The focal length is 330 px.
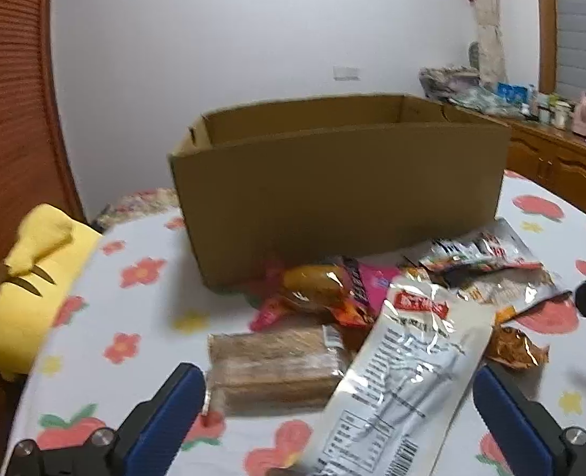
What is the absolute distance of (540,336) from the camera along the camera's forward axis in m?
0.184

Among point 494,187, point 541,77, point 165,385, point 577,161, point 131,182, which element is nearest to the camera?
point 165,385

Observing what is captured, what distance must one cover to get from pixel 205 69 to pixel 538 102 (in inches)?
78.31

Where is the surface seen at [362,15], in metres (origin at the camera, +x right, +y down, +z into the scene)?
(0.392, -1.492, 1.780)

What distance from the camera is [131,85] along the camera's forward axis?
1729 mm

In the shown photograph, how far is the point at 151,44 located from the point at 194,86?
42.3cm

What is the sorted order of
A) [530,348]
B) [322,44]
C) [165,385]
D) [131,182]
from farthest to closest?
[131,182] > [322,44] > [530,348] > [165,385]

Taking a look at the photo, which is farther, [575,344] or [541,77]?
[541,77]

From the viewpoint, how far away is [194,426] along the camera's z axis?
16.8 cm

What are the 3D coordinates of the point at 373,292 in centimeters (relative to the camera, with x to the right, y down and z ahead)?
(6.0, 4.1, 23.8)

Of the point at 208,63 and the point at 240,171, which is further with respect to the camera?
the point at 208,63

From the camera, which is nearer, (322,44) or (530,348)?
(530,348)

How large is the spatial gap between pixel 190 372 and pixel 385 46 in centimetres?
234.5

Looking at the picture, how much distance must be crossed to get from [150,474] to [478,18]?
245.4 centimetres

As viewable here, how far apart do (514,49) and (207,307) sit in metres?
2.329

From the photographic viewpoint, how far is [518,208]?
0.361 m

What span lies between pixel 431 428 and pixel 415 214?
19.6cm

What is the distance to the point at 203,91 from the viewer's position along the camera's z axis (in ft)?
6.114

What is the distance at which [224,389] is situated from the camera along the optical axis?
0.175m

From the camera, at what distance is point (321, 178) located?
9.87 inches

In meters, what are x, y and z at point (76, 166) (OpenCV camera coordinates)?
(-1.507, -0.521, 1.862)

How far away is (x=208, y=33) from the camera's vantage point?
1.693 m

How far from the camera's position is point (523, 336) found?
16.9 cm
